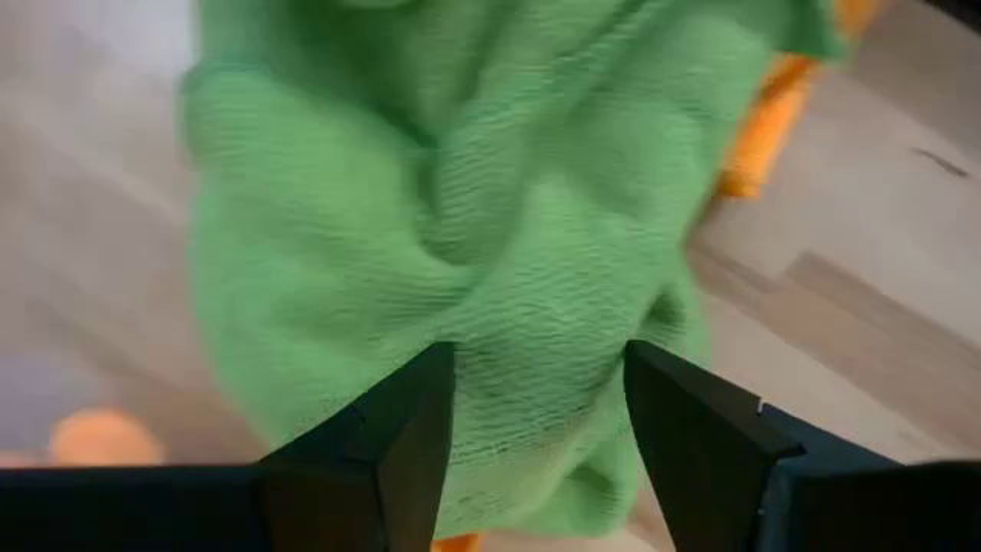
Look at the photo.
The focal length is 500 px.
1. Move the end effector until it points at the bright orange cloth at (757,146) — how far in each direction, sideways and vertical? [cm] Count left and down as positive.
-5.9, -4.2
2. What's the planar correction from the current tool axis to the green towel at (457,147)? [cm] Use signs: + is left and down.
2.0, -4.4
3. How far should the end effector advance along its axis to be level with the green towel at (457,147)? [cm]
1.2
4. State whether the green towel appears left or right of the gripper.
left
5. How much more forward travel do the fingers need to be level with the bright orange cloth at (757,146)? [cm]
4.2
